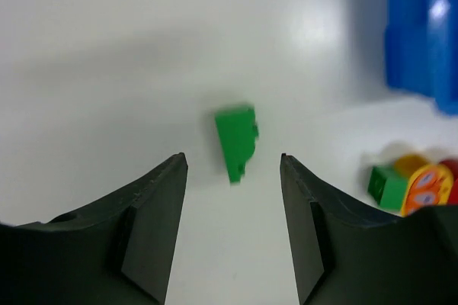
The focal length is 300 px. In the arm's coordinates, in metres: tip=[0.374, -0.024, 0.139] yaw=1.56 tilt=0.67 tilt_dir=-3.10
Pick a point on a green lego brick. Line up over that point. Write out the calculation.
Green lego brick: pixel (237, 127)
Where the gripper would land: (241, 119)
Error right in the image ≈ -0.004 m
Error up in the image ≈ -0.007 m
Image right, in the arm's axes = (cos(yaw), sin(yaw)) = (cos(1.56), sin(1.56)) = (0.011, 1.000)
Image up, in the arm's axes = (-sin(yaw), cos(yaw)) = (-1.000, 0.011)
Move = error right * image right + error up * image up = -0.004 * (0.011, 1.000) + (-0.007) * (-1.000, 0.011) = (0.007, -0.004) m
Goal = tip + move = (0.374, -0.024) + (0.007, -0.004) = (0.381, -0.028) m
Distance to move = sqrt(0.007^2 + (-0.004)^2) = 0.008 m
Lined up before the move (within 0.02 m)? 0.008 < 0.02, so yes
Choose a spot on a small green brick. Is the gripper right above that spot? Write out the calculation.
Small green brick: pixel (388, 187)
Where the gripper would land: (241, 119)
Error right in the image ≈ 0.127 m
Error up in the image ≈ -0.061 m
Image right, in the arm's axes = (cos(yaw), sin(yaw)) = (cos(1.56), sin(1.56)) = (0.011, 1.000)
Image up, in the arm's axes = (-sin(yaw), cos(yaw)) = (-1.000, 0.011)
Move = error right * image right + error up * image up = 0.127 * (0.011, 1.000) + (-0.061) * (-1.000, 0.011) = (0.062, 0.126) m
Goal = tip + move = (0.374, -0.024) + (0.062, 0.126) = (0.436, 0.102) m
Distance to move = sqrt(0.062^2 + 0.126^2) = 0.140 m
Lined up (within 0.02 m)? 0.140 >= 0.02, so no
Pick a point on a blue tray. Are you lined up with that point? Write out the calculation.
Blue tray: pixel (435, 33)
Where the gripper would land: (241, 119)
Error right in the image ≈ 0.118 m
Error up in the image ≈ 0.063 m
Image right, in the arm's axes = (cos(yaw), sin(yaw)) = (cos(1.56), sin(1.56)) = (0.011, 1.000)
Image up, in the arm's axes = (-sin(yaw), cos(yaw)) = (-1.000, 0.011)
Move = error right * image right + error up * image up = 0.118 * (0.011, 1.000) + 0.063 * (-1.000, 0.011) = (-0.062, 0.119) m
Goal = tip + move = (0.374, -0.024) + (-0.062, 0.119) = (0.312, 0.095) m
Distance to move = sqrt((-0.062)^2 + 0.119^2) = 0.134 m
Lined up (within 0.02 m)? 0.134 >= 0.02, so no
